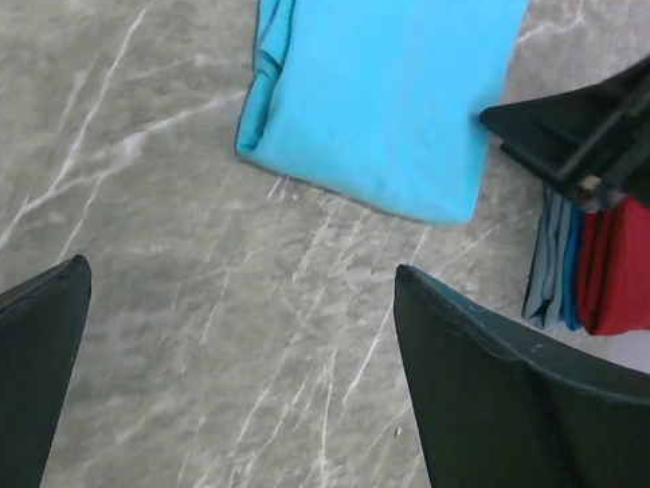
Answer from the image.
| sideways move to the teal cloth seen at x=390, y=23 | Right: 9.2 centimeters. |
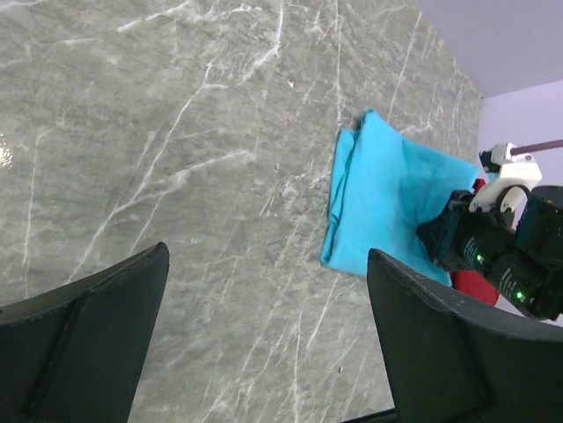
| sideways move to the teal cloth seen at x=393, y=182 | Right: 17.3 centimeters. |
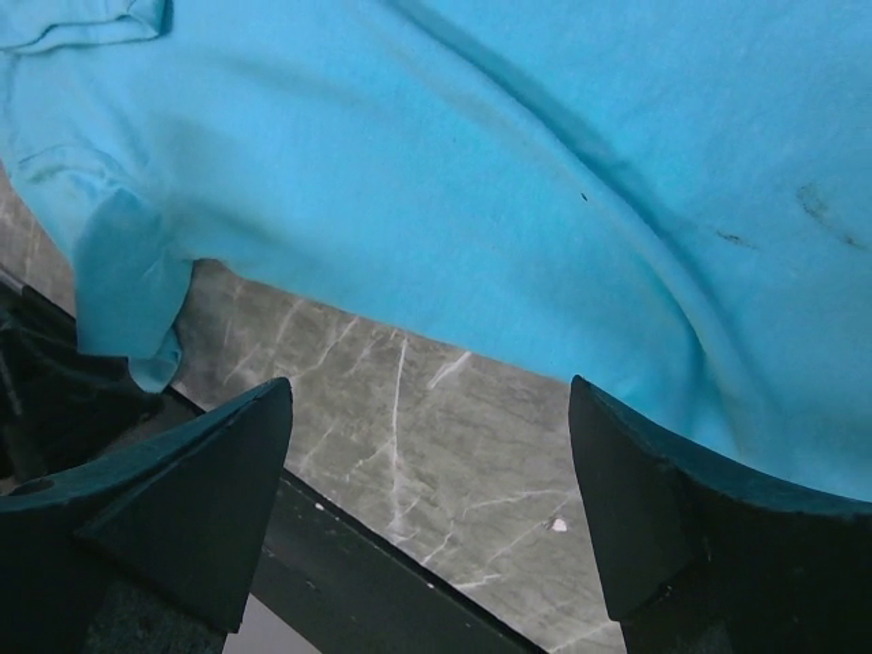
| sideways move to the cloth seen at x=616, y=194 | Right: 6.2 centimeters. |
